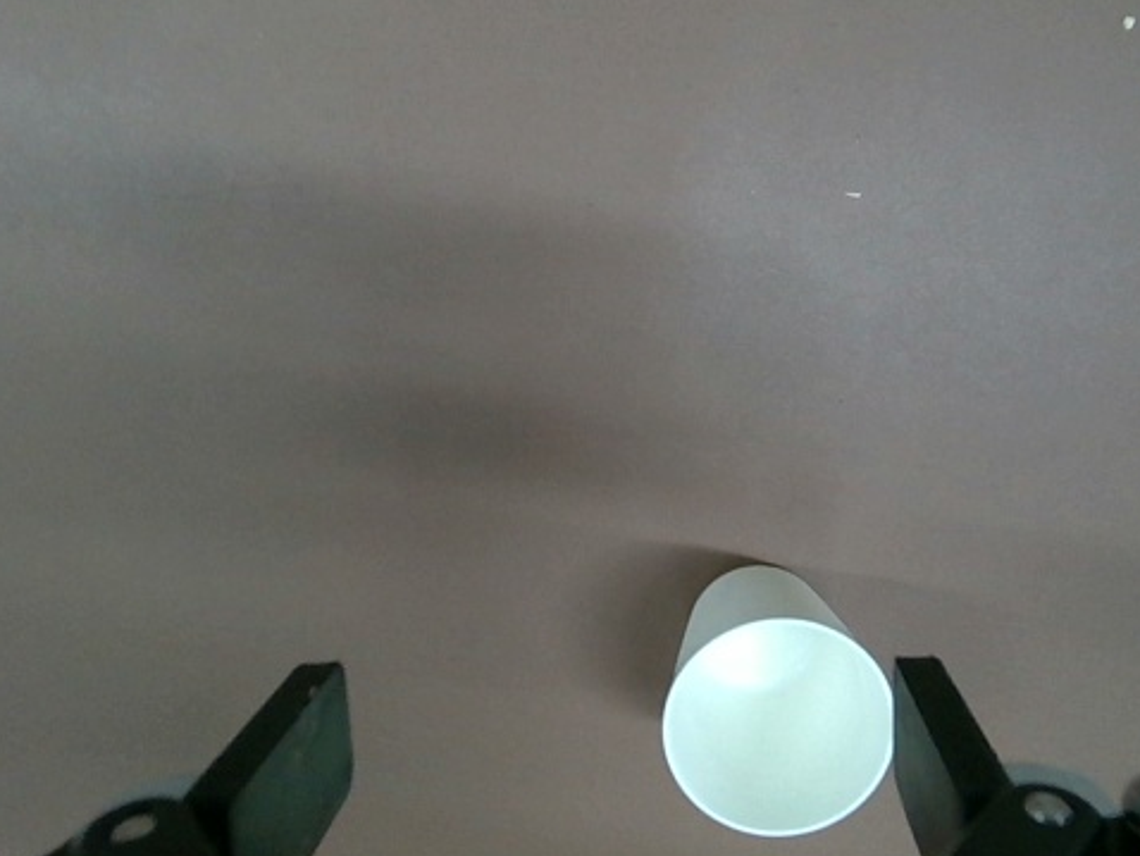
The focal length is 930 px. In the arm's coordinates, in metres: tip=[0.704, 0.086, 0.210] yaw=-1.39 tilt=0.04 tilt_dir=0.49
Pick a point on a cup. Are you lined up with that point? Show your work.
Cup: pixel (778, 706)
Spot straight below the gripper: (655, 445)
Error right in the picture ≈ 0.047 m
Error up in the picture ≈ -0.103 m
Picture right, in the arm's axes = (cos(yaw), sin(yaw)) = (cos(-1.39), sin(-1.39)) = (0.180, -0.984)
Picture up, in the arm's axes = (-sin(yaw), cos(yaw)) = (0.984, 0.180)
Move = error right × picture right + error up × picture up = 0.047 × (0.180, -0.984) + (-0.103) × (0.984, 0.180) = (-0.093, -0.065) m
New position = tip + move = (0.704, 0.086) + (-0.093, -0.065) = (0.611, 0.021) m
Distance to move = √((-0.093)² + (-0.065)²) = 0.113 m
Lined up (within 0.02 m)? 0.113 ≥ 0.02, so no
